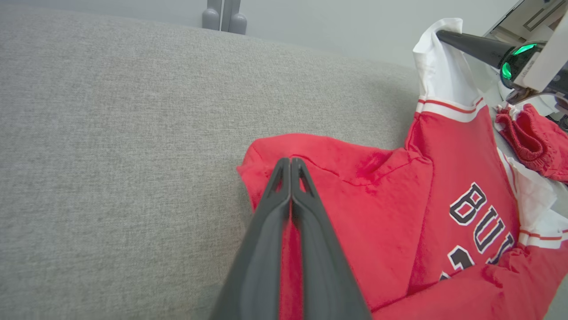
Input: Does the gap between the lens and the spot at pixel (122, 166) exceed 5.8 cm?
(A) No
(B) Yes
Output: B
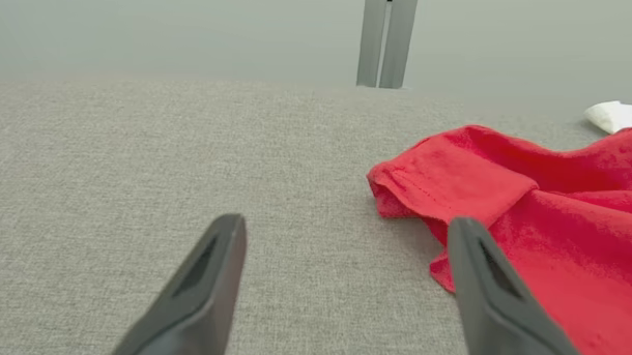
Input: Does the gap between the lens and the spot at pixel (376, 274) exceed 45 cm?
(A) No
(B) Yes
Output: A
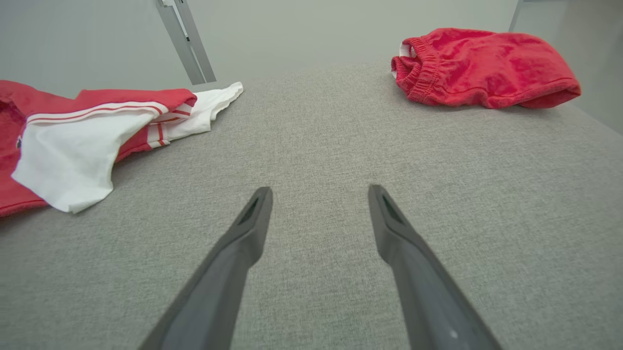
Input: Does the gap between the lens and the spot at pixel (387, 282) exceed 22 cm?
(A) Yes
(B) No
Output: B
